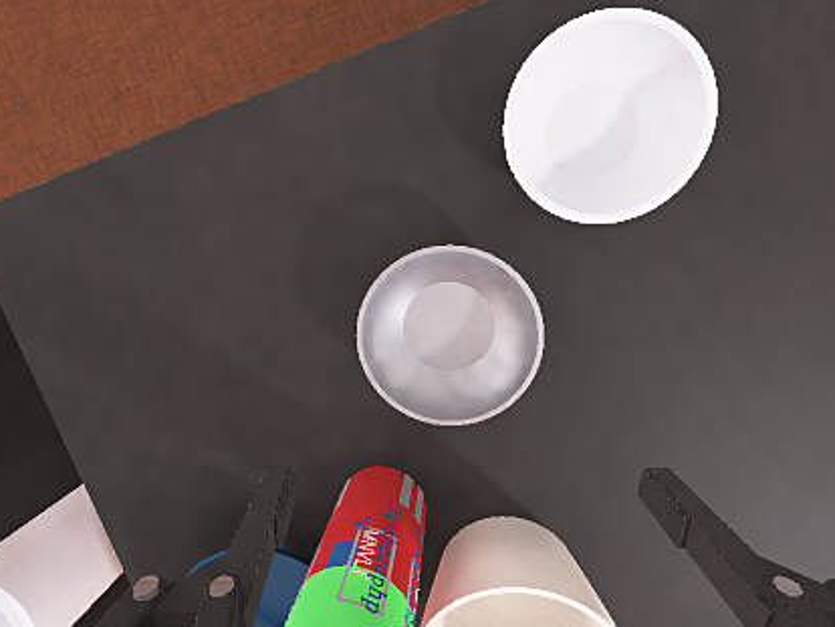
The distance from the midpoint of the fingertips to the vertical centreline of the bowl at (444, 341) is 0.02 m.
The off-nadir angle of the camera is 12°.
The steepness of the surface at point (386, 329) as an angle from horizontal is 44°.
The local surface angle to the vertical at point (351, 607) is 0°.
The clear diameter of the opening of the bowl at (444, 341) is 0.09 m.
